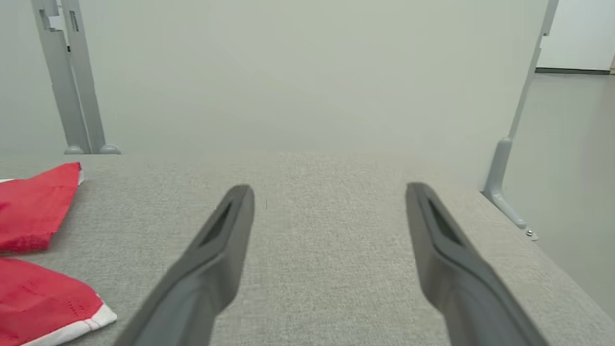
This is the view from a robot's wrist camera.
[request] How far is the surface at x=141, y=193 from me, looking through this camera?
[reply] It's about 38.7 centimeters away.
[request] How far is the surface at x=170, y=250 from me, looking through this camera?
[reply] It's about 31.3 centimeters away.
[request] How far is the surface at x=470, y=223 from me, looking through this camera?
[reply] It's about 39.2 centimeters away.
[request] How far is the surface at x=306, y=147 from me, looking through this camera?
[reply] It's about 89.1 centimeters away.
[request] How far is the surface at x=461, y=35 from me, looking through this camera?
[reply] It's about 83.6 centimeters away.
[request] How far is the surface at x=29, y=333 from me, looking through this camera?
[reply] It's about 22.0 centimeters away.
